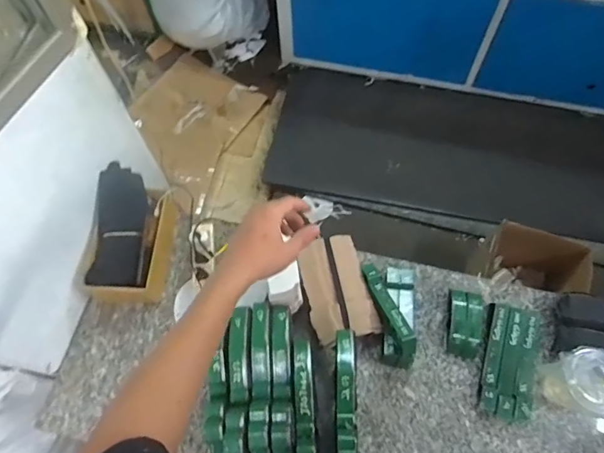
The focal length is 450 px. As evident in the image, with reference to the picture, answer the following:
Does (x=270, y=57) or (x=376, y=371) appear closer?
(x=376, y=371)

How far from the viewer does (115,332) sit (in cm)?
106.9

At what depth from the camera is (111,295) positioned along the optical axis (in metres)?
1.083

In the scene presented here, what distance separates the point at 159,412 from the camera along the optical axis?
43.1 cm

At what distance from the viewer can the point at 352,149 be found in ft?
8.024

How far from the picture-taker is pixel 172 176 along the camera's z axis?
2.034 meters

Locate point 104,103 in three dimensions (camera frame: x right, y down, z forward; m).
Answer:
(-0.449, -0.281, 1.042)

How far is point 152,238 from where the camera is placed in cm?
106.6

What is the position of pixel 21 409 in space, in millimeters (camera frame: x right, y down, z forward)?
(-738, 481, 1209)

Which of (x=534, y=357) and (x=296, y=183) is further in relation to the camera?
(x=296, y=183)

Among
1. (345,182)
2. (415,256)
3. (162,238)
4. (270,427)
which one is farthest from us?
(345,182)

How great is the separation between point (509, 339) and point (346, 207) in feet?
3.481

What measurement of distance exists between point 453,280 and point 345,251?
0.269 m

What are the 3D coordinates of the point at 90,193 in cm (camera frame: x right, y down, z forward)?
(-48.5, -7.5, 105.0)

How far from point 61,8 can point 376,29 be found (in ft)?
5.890

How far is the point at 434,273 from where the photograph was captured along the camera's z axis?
1.091 metres

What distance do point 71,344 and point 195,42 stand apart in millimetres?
1644

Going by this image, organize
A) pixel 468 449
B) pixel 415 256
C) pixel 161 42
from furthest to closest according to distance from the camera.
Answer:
pixel 161 42 → pixel 415 256 → pixel 468 449

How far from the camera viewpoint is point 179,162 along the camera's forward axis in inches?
82.38

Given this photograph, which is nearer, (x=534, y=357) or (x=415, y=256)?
(x=534, y=357)

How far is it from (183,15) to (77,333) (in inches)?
61.88

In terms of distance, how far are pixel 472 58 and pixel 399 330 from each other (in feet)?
5.002

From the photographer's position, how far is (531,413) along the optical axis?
95.8 centimetres
